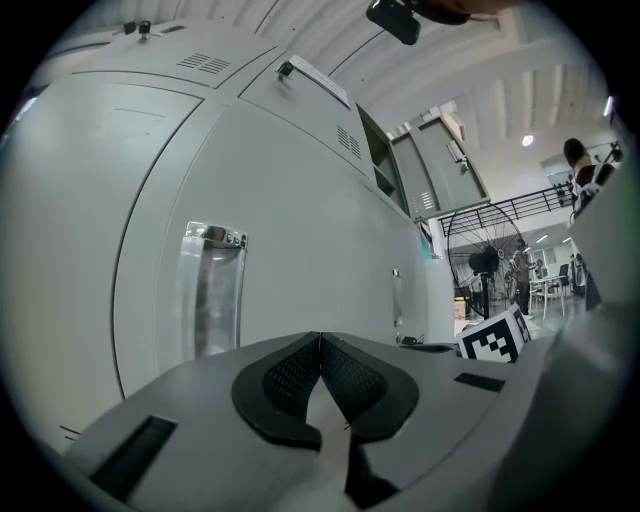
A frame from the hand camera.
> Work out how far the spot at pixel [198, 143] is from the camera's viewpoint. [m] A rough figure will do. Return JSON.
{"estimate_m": 0.09}
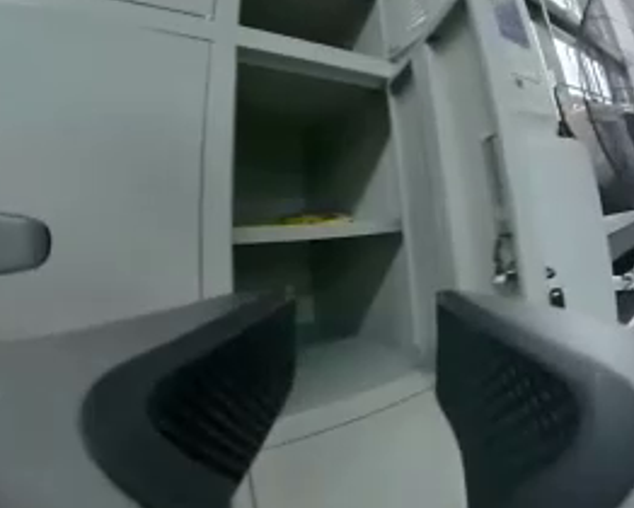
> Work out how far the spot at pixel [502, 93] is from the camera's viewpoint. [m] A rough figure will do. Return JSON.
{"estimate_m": 0.26}
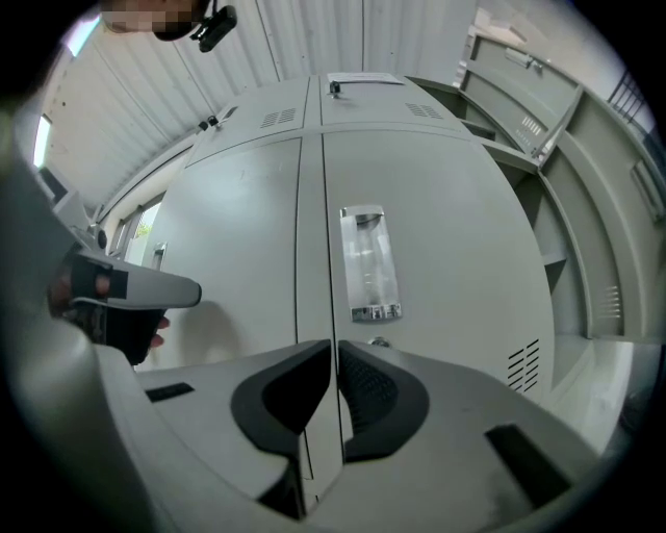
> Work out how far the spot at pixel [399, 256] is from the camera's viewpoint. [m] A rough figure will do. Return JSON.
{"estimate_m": 0.14}
